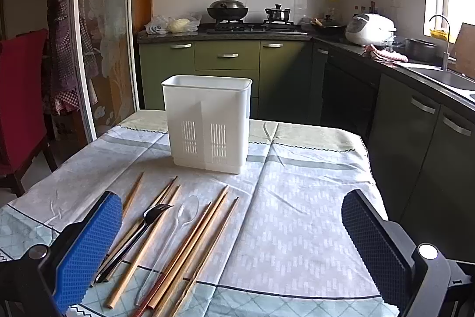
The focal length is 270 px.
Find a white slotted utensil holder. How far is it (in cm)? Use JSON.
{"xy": [207, 122], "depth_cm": 43.3}
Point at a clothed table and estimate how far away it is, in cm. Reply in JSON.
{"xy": [300, 226], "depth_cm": 34.7}
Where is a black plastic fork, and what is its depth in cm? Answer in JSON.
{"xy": [137, 234], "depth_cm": 32.8}
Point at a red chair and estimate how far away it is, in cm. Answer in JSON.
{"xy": [15, 112], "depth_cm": 90.7}
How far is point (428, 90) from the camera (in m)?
0.747
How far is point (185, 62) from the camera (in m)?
1.862
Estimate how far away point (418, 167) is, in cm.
81.2
